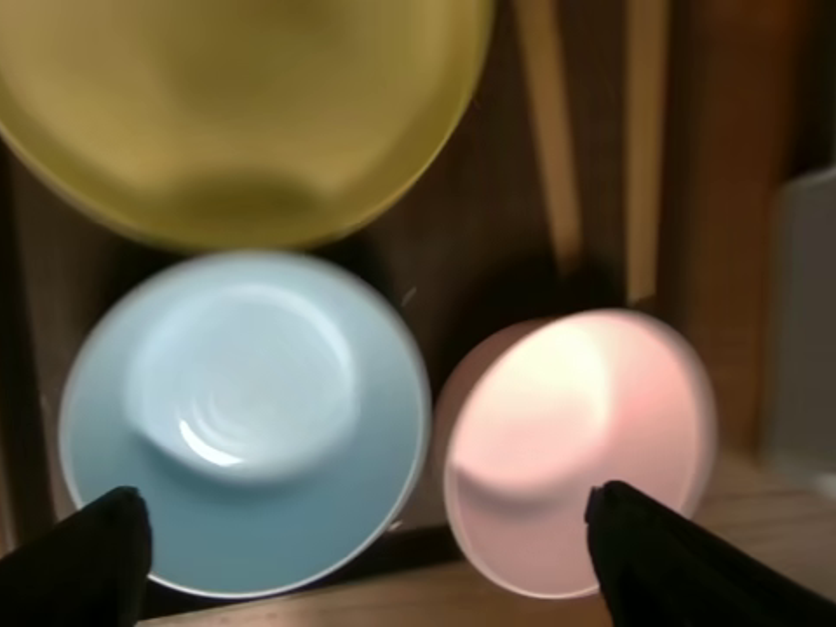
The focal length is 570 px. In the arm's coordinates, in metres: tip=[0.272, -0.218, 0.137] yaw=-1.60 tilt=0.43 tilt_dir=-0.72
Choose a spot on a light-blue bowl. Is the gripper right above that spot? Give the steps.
Light-blue bowl: pixel (246, 399)
Going straight down, the gripper lands at: (264, 356)
Error right in the picture ~ -0.008 m
Error up in the picture ~ -0.017 m
Picture right, in the arm's axes = (cos(yaw), sin(yaw)) = (cos(-1.60), sin(-1.60)) = (-0.029, -1.000)
Picture up, in the arm's axes = (-sin(yaw), cos(yaw)) = (1.000, -0.029)
Move = error right * picture right + error up * picture up = -0.008 * (-0.029, -1.000) + (-0.017) * (1.000, -0.029) = (-0.017, 0.008) m
Goal = tip + move = (0.272, -0.218) + (-0.017, 0.008) = (0.255, -0.210) m
Distance to move = sqrt((-0.017)**2 + 0.008**2) = 0.019 m
Lined up (within 0.02 m)? 0.019 < 0.02, so yes
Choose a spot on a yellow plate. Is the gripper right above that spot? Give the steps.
Yellow plate: pixel (234, 122)
Going straight down, the gripper lands at: (264, 356)
Error right in the picture ~ -0.011 m
Error up in the picture ~ 0.091 m
Picture right, in the arm's axes = (cos(yaw), sin(yaw)) = (cos(-1.60), sin(-1.60)) = (-0.029, -1.000)
Picture up, in the arm's axes = (-sin(yaw), cos(yaw)) = (1.000, -0.029)
Move = error right * picture right + error up * picture up = -0.011 * (-0.029, -1.000) + 0.091 * (1.000, -0.029) = (0.091, 0.008) m
Goal = tip + move = (0.272, -0.218) + (0.091, 0.008) = (0.363, -0.210) m
Distance to move = sqrt(0.091**2 + 0.008**2) = 0.091 m
Lined up (within 0.02 m)? 0.091 >= 0.02, so no
